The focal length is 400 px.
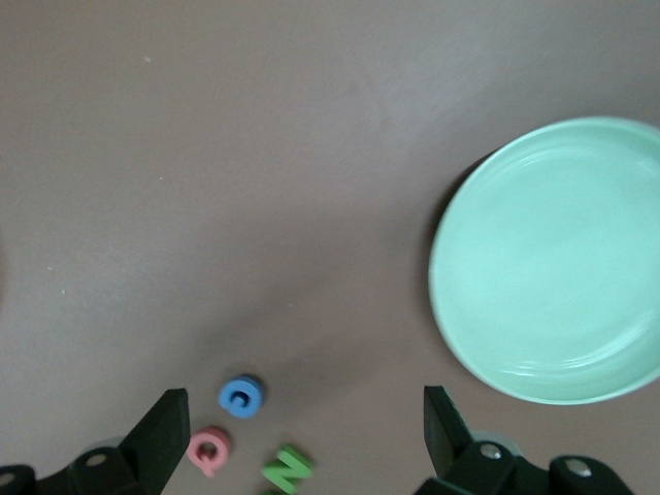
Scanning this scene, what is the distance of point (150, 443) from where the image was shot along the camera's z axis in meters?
0.117

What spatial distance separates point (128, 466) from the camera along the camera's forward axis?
0.105 m

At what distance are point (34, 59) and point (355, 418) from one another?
352mm

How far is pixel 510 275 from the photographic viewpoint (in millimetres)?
293

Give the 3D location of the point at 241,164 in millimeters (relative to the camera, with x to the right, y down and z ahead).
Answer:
(-65, -61, 286)

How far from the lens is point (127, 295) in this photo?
0.304 metres

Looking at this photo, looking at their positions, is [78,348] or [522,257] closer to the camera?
[522,257]

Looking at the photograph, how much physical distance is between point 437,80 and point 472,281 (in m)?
0.144

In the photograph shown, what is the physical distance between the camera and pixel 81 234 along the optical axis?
296mm

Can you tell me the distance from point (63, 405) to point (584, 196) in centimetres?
43.2

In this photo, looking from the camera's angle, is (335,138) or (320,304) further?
(320,304)

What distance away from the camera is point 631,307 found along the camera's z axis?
0.295m

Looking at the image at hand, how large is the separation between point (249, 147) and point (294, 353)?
15.8 centimetres

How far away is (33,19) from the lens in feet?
0.889

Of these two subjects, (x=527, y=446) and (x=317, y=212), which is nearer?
(x=317, y=212)

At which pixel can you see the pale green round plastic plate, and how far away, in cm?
(557, 263), 29.1 cm

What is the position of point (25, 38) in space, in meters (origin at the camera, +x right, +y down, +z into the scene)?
(-0.211, -0.145, 0.273)

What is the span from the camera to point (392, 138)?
0.922 ft
